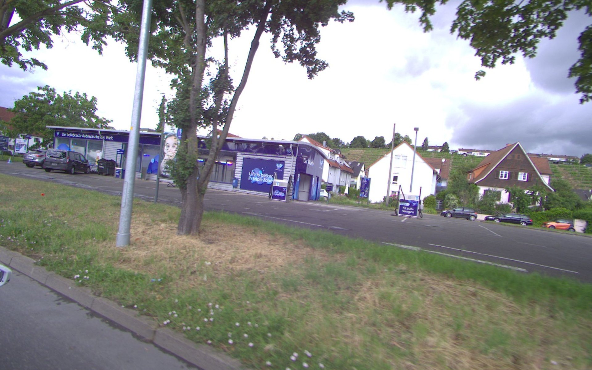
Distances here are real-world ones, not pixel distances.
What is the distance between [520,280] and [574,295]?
1.97ft

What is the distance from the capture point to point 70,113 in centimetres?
4313

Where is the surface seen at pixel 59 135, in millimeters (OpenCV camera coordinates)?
(-24693, -5767, 31591)

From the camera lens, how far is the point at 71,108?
4381cm

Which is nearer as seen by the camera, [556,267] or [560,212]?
[556,267]

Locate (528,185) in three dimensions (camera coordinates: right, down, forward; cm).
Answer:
(3192, -109, 4191)

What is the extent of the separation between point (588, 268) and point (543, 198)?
38.4m

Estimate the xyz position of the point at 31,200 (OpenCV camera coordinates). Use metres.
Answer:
(-6.75, 0.18, 7.74)

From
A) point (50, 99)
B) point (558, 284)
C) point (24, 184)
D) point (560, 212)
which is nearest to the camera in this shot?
point (558, 284)

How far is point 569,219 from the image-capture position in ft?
129

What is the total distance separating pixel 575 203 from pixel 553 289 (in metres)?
58.5

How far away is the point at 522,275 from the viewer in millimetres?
5436

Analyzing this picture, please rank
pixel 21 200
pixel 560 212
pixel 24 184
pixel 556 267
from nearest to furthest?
pixel 556 267
pixel 21 200
pixel 24 184
pixel 560 212

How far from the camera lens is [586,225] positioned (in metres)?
36.5

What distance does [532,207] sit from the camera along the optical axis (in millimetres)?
38043

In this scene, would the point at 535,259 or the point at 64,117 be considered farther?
the point at 64,117

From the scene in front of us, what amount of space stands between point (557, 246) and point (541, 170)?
141ft

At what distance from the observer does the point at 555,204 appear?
1502 inches

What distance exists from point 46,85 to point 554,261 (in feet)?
176

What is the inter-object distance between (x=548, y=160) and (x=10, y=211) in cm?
5949

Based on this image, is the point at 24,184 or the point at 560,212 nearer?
the point at 24,184

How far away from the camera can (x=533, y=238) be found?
13.5 meters

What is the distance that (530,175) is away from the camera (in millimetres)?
41982
